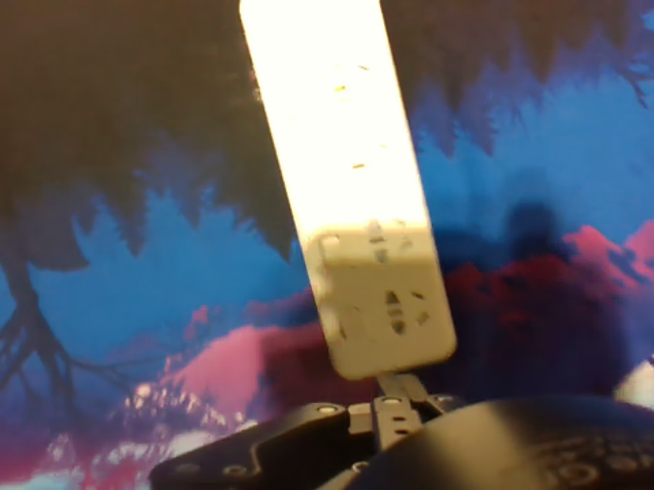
**Find the power strip and give the pixel. If something is missing from the image, reply "can't see it".**
[352, 177]

**Is the camera more than 80 centimetres away from the spot at pixel [285, 355]?**
No

**What is the distance between the spot at pixel [263, 362] and the spot at pixel [180, 247], measured point to point? Tell me briefly.**
Close to 8.7 centimetres.

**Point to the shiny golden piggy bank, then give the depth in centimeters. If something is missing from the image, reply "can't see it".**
can't see it

